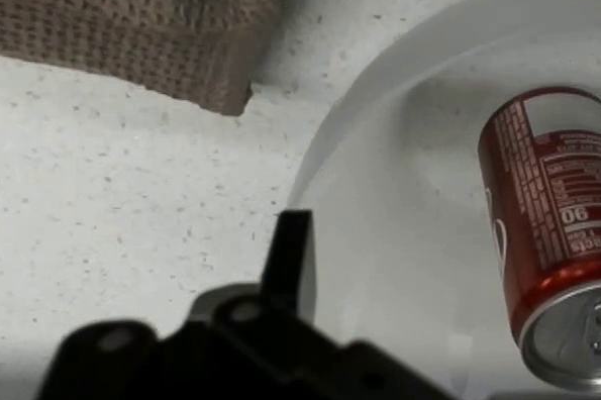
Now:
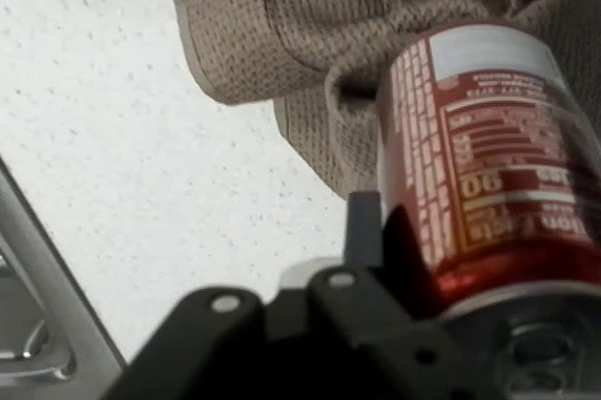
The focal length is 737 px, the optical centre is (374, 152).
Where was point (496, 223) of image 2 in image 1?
moved
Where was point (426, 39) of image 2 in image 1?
moved
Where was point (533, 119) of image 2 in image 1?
moved
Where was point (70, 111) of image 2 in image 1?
out of view
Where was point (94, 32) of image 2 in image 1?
out of view
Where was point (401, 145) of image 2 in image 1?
moved
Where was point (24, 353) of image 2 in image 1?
out of view
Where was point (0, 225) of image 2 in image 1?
out of view
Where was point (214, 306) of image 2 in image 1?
on the gripper
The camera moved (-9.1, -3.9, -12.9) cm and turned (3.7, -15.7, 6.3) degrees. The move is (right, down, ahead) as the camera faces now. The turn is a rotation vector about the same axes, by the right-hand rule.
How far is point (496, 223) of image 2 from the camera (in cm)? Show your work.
In image 1: it moved, so can't triangulate
Depth by eye ≈ 13.8 cm
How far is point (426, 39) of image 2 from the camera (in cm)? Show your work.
In image 1: it moved, so can't triangulate
Depth by eye ≈ 19.5 cm
